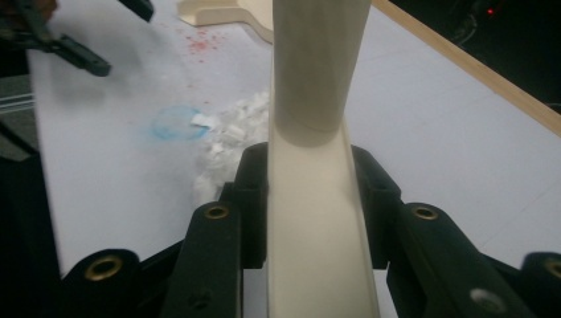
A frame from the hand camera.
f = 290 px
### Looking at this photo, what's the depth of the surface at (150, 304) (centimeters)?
6.1 centimeters

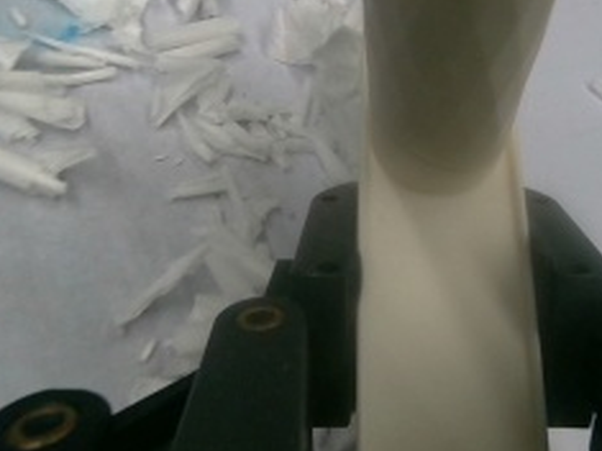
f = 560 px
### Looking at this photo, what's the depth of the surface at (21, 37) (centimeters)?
17.6 centimeters

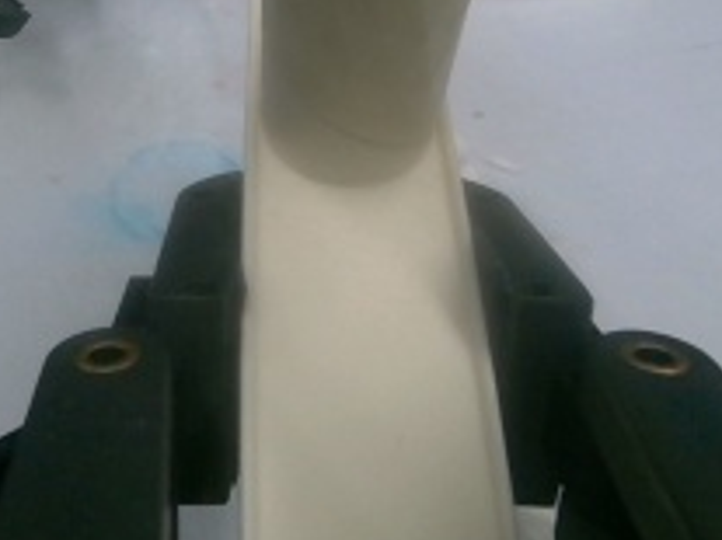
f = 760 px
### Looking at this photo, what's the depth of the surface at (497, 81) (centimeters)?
30.1 centimeters

